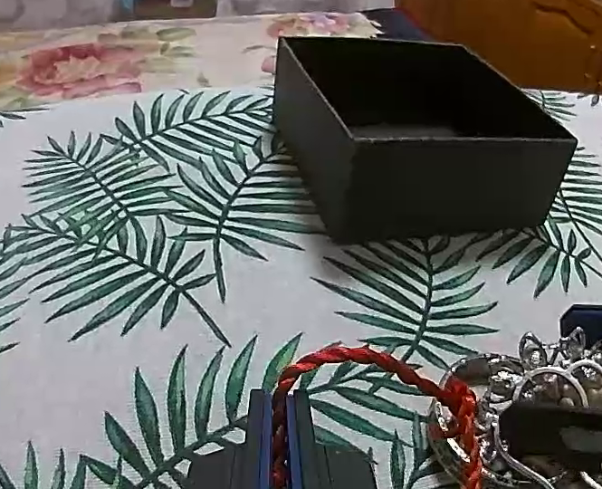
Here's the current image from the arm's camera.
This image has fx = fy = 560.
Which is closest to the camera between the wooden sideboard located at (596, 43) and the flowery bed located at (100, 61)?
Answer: The flowery bed.
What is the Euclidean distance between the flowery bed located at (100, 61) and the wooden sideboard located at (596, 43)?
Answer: 131.2 cm.
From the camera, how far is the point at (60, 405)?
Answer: 17.5 cm.
